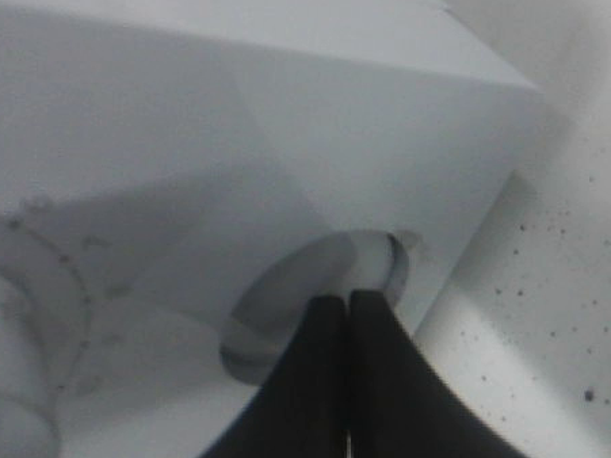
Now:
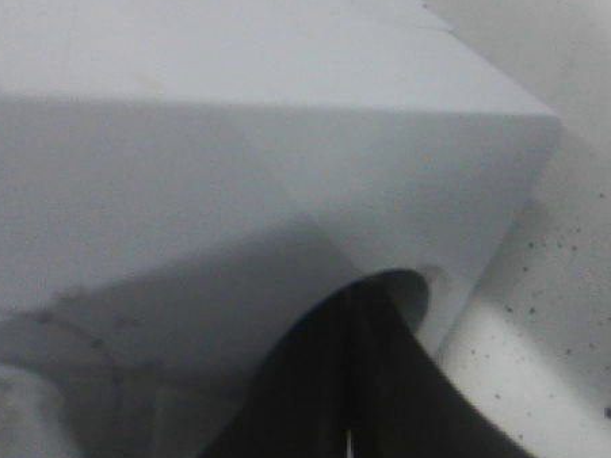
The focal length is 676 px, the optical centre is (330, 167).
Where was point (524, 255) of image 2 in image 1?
[516, 237]
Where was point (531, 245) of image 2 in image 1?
[523, 228]
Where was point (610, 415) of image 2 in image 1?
[589, 398]
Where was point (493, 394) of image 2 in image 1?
[480, 376]
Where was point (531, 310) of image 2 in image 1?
[519, 293]
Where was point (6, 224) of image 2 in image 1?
out of view
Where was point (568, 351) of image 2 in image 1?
[552, 334]
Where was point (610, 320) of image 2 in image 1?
[593, 303]
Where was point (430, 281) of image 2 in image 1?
[408, 248]
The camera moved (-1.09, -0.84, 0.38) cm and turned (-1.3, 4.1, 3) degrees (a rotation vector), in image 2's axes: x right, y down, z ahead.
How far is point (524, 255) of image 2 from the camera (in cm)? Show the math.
In image 1: (516, 237)
Lens distortion: small
Corrected for the turn = (516, 237) rotated by (1.3, -4.1, -3) degrees = (468, 212)
Parallax in x = 468 - 524 = -56 px
Pixels from centre = 468 - 330 = 138 px
Depth = (focal length · move right - pixels from centre · move ahead) / parallax = (676 · (-1.09) - 138 · 0.38) / (-56) = (-736.84 - 52.44) / (-56) = -789.28 / (-56) = 14.1 cm
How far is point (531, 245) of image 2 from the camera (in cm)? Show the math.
In image 1: (523, 228)
Lens distortion: small
Corrected for the turn = (523, 228) rotated by (1.3, -4.1, -3) degrees = (474, 203)
Parallax in x = 474 - 531 = -57 px
Pixels from centre = 474 - 330 = 144 px
Depth = (focal length · move right - pixels from centre · move ahead) / parallax = (676 · (-1.09) - 144 · 0.38) / (-57) = (-736.84 - 54.72) / (-57) = -791.56 / (-57) = 13.9 cm
